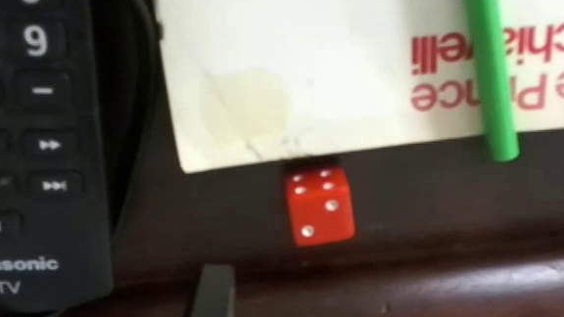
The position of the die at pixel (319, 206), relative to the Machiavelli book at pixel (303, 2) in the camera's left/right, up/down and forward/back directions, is 5 millimetres to the right, 48 millimetres down and 20 millimetres forward.
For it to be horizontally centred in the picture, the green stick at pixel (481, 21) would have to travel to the left.
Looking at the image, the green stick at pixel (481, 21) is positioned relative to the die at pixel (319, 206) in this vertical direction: up.
